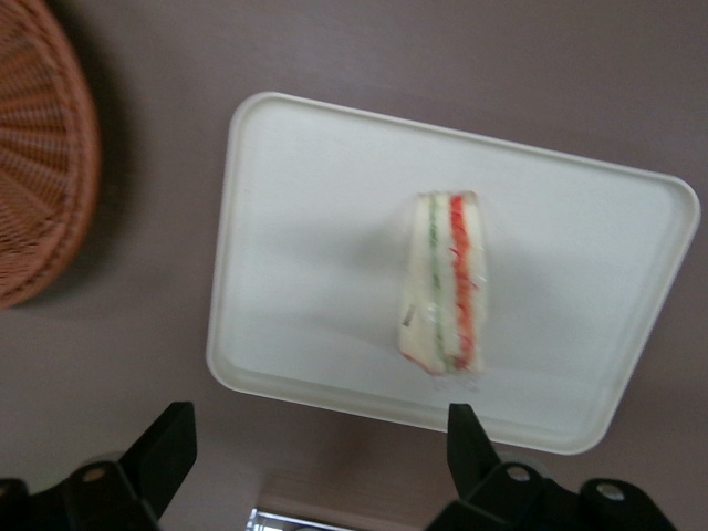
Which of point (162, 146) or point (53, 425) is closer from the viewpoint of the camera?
point (162, 146)

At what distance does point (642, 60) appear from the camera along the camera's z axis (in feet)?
1.036

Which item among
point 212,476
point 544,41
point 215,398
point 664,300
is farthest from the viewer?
point 212,476

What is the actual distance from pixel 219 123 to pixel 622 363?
40.7 cm

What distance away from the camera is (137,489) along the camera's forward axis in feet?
0.364

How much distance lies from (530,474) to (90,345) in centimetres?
42.5

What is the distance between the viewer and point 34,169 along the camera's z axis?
1.140 ft

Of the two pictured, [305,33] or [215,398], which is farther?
[215,398]

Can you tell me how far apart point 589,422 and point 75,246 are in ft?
1.538

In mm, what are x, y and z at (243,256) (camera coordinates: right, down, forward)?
(-98, -13, 372)

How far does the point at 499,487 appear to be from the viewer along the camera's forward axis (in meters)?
0.099

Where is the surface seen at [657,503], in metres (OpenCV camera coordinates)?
(0.300, 0.233, 0.427)

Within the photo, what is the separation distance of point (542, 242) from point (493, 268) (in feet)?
0.146

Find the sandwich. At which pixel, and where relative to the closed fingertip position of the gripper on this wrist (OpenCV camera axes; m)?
(446, 283), offset (0.085, -0.042, 0.188)

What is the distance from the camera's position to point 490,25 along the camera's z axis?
314 millimetres

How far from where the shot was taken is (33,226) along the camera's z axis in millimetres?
361

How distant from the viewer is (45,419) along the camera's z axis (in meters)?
0.433

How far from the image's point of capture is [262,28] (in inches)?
12.68
